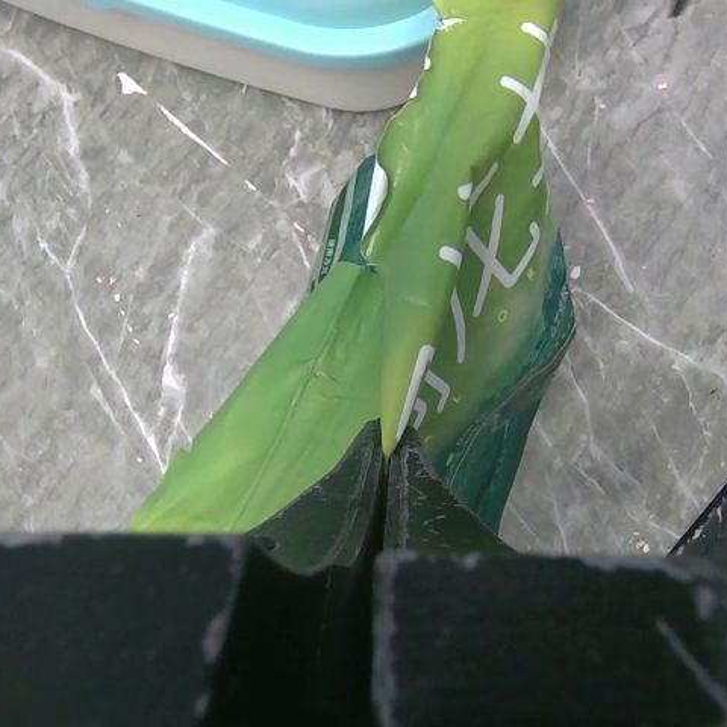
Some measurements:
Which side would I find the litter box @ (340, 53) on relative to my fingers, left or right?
My answer: left.

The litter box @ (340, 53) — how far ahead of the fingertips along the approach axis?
Roughly 7.4 in.

